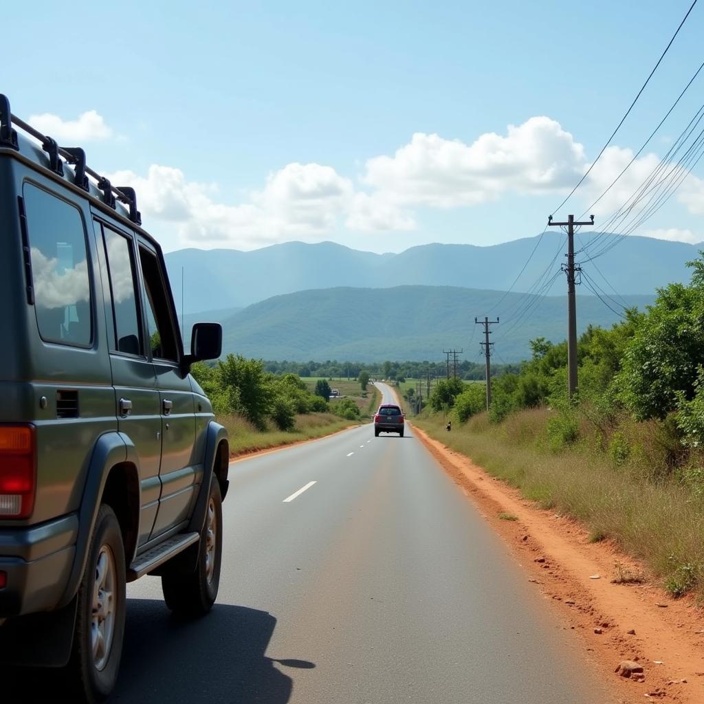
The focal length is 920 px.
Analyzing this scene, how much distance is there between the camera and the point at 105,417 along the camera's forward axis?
4469mm

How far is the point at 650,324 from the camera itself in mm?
15609

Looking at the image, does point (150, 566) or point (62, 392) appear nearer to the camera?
point (62, 392)

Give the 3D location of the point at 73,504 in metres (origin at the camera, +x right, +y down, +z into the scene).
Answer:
(-1.22, 0.67, 4.00)

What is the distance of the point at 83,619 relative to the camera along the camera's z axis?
13.7 ft

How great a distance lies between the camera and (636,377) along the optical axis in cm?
1571

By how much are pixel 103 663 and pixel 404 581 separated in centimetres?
418

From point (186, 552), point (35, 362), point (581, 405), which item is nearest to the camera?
point (35, 362)

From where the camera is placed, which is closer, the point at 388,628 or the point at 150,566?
the point at 150,566

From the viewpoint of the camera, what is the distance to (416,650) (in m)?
6.00

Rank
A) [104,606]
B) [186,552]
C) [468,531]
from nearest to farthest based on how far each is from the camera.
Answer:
[104,606], [186,552], [468,531]

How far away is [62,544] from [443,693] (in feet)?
7.97

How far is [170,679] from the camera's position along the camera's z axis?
521 cm

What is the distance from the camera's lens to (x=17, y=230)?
3.82m

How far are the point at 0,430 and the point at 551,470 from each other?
14907mm

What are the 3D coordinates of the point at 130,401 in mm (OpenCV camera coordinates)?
(-1196, 266, 4953)

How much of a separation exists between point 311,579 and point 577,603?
2350mm

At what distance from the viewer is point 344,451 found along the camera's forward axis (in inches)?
1319

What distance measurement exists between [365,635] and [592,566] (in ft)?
13.1

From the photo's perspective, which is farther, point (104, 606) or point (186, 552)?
point (186, 552)

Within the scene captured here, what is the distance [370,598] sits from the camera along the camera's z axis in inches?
299

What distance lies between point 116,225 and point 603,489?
9.39m

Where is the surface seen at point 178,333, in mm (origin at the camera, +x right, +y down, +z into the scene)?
(-1286, -140, 6781)
